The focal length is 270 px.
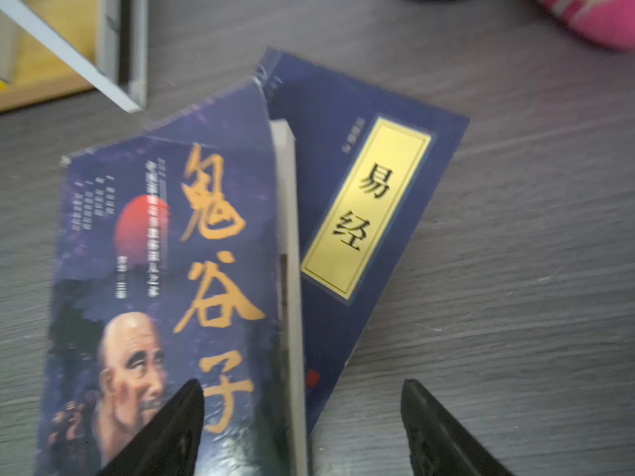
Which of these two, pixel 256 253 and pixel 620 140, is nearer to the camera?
pixel 256 253

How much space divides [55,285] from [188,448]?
0.148 meters

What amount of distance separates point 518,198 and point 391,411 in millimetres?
123

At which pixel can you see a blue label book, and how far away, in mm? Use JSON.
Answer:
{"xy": [367, 214], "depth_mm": 141}

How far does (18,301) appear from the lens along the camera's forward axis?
0.170 m

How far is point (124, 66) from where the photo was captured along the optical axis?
19.3cm

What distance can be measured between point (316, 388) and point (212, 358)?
5.2 centimetres

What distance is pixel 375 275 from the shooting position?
134mm

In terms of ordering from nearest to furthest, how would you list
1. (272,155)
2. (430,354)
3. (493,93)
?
1. (272,155)
2. (430,354)
3. (493,93)

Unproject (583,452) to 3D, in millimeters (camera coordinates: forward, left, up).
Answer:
(126, -119, -90)

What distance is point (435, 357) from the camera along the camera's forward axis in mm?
136

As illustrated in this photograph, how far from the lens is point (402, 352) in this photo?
138 mm

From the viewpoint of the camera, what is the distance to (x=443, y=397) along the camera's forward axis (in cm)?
13.3

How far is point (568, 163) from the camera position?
0.150m

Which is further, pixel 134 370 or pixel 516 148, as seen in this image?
pixel 516 148

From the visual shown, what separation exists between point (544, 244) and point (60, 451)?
0.271 metres

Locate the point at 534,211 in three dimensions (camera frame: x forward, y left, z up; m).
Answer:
(0.147, -0.113, 0.013)

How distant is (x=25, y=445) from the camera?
0.495 ft
